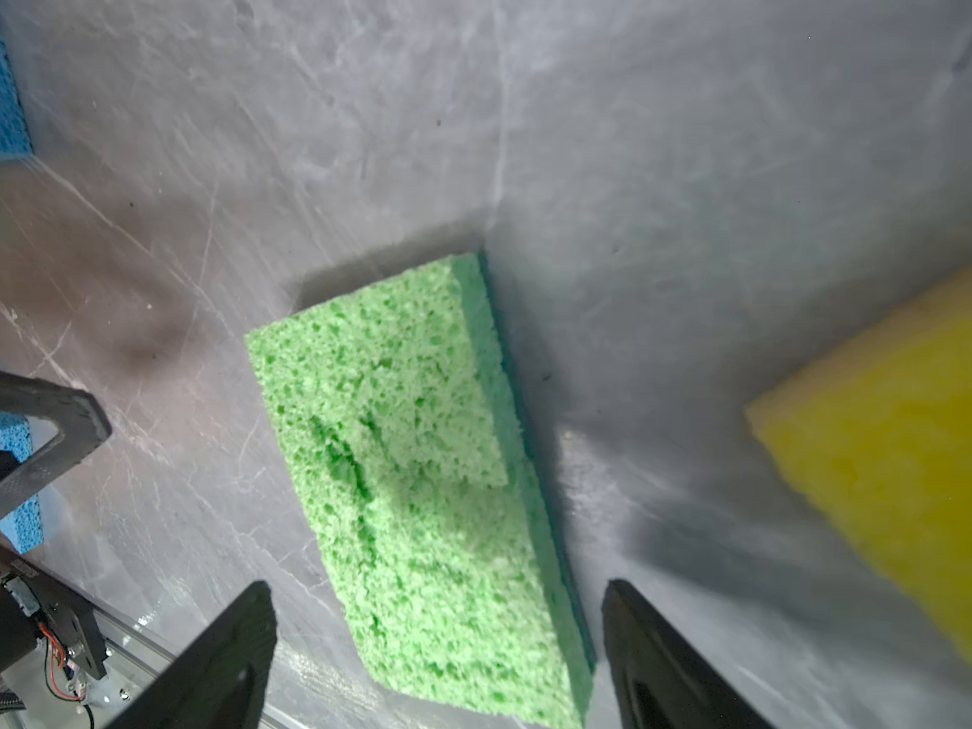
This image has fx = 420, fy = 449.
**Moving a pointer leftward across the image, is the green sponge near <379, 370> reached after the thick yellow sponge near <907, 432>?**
yes

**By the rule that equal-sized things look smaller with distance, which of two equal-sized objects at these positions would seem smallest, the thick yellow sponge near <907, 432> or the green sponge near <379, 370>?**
the green sponge

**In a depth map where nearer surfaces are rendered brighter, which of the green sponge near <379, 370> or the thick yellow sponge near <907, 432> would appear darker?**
the green sponge

